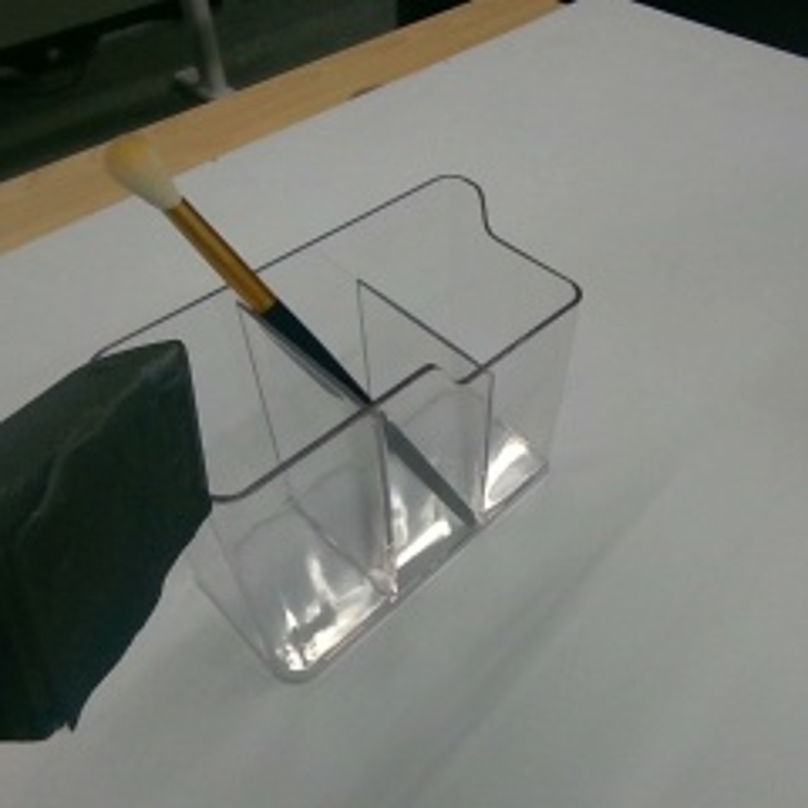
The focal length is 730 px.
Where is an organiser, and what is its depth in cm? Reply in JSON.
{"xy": [314, 513], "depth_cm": 17.6}
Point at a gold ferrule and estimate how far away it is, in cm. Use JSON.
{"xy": [193, 227], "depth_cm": 18.1}
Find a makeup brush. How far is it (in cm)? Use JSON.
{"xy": [129, 159], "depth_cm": 16.6}
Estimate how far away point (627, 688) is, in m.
0.231
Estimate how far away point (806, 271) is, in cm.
37.9
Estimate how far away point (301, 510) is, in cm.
17.1
